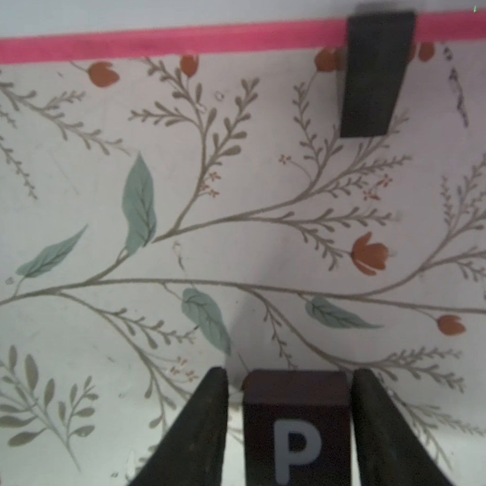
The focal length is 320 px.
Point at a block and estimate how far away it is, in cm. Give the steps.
Position in the image: (295, 403)
Edges: (244, 432), (350, 432)
Span in pixels = 350 - 244 = 106 px
Physical span: about 2.8 cm
Distance = focal length * physical span / span in pixels = 320 * 2.8 / 106 = 8.5 cm
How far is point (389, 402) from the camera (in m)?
0.078
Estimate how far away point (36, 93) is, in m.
0.101
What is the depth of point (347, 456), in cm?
8.3
